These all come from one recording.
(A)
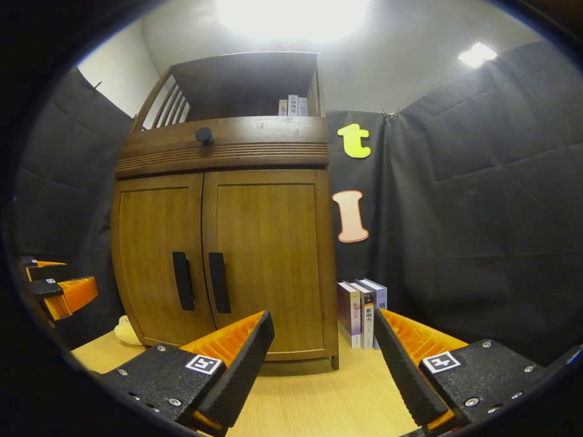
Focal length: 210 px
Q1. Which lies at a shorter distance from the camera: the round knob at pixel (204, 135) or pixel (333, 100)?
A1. The nearer to the camera, of the round knob at pixel (204, 135) and pixel (333, 100), is the round knob at pixel (204, 135).

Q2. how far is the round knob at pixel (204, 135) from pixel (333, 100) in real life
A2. The segment joining pixel (333, 100) and the round knob at pixel (204, 135) has a length of 49.7 in.

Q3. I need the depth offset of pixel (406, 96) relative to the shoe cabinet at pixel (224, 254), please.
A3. The range offset of pixel (406, 96) beyond the shoe cabinet at pixel (224, 254) is 27.4 in.

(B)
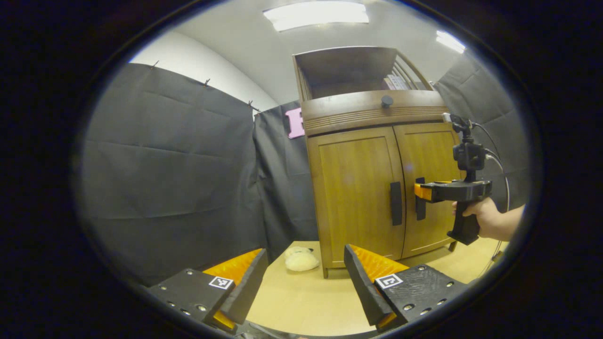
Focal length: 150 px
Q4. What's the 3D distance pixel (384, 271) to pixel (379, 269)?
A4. The real-world distance between pixel (384, 271) and pixel (379, 269) is approximately 0.2 in.

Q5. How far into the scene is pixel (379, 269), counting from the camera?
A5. The distance between the camera and pixel (379, 269) comes out to 2.9 in.

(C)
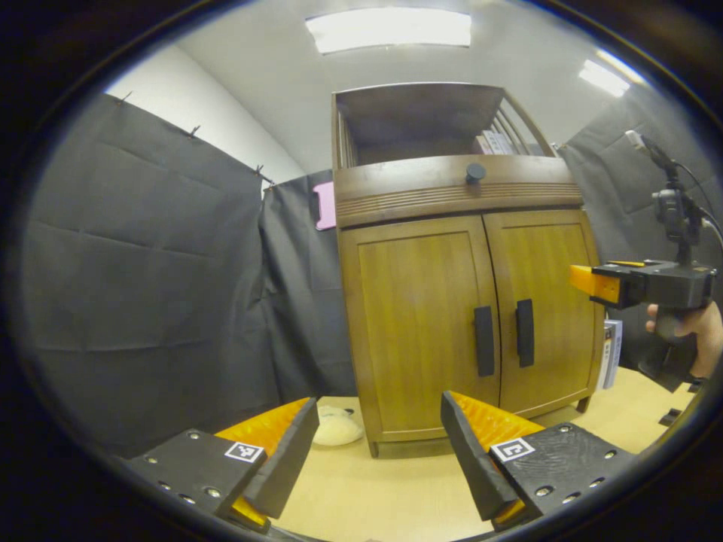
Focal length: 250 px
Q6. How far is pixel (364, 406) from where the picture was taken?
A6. From where the picture was taken, pixel (364, 406) is about 10.8 in away.

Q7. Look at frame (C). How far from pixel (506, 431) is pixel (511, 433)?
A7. Pixel (506, 431) lies at a distance from pixel (511, 433) of about 0.1 in.

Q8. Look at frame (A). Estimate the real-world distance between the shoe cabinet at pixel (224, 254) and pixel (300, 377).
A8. distance from the shoe cabinet at pixel (224, 254) to pixel (300, 377) is roughly 18.1 in

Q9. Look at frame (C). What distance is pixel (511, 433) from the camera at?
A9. Relative to the camera, pixel (511, 433) sits at a depth of 2.3 in.

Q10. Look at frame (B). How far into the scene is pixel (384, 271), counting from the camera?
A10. Pixel (384, 271) appears at a camera distance of 2.7 in.

